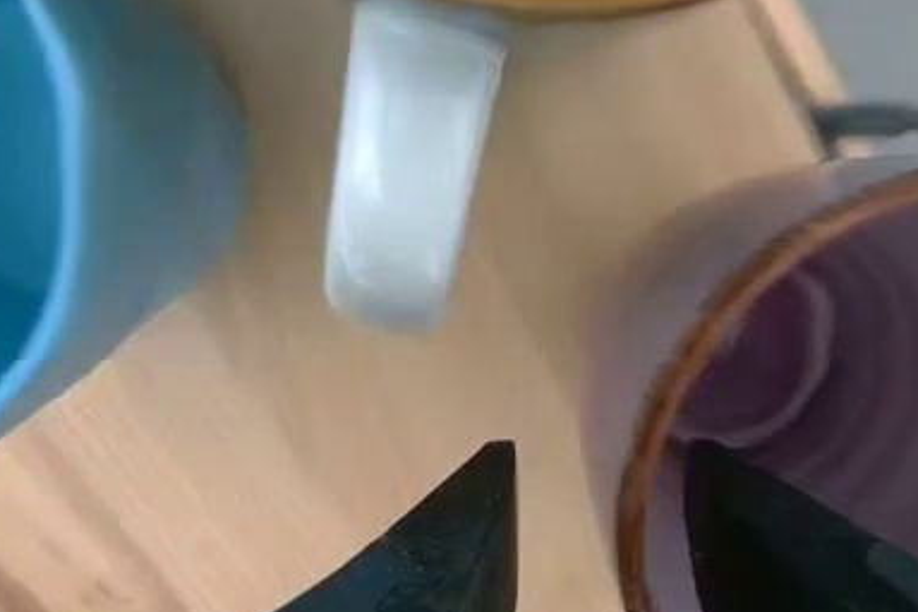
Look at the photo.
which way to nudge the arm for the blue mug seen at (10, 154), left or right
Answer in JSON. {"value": "left"}
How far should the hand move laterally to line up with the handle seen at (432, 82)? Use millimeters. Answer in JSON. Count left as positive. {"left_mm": 21}
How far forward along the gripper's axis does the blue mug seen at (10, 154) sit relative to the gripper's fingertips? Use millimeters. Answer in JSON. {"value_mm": 76}
